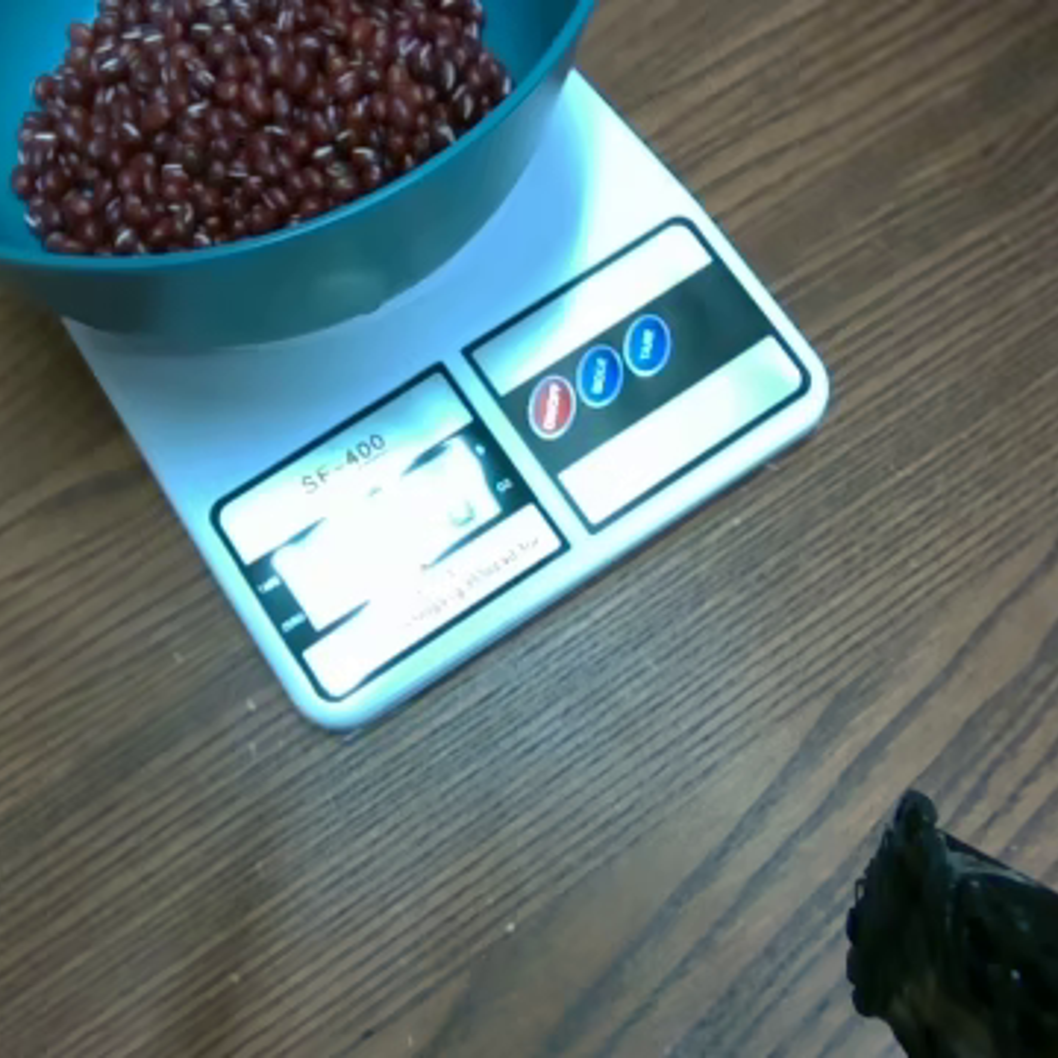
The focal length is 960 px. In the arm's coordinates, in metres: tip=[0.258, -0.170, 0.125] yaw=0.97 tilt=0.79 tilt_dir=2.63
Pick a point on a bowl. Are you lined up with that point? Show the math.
Bowl: at (221, 271)
Where the gripper would land if lowered vertically: (469, 867)
Offset right in the image ≈ -0.037 m
Offset up in the image ≈ 0.093 m
Image right, in the arm's axes = (cos(yaw), sin(yaw)) = (cos(0.97), sin(0.97)) = (0.565, 0.825)
Image up, in the arm's axes = (-sin(yaw), cos(yaw)) = (-0.825, 0.565)
Move = offset right × image right + offset up × image up = -0.037 × (0.565, 0.825) + 0.093 × (-0.825, 0.565) = (-0.098, 0.022) m
Goal = tip + move = (0.258, -0.170) + (-0.098, 0.022) = (0.160, -0.148) m
Length of the move = √((-0.098)² + 0.022²) = 0.100 m
Lined up (within 0.02 m)? 0.100 ≥ 0.02, so no
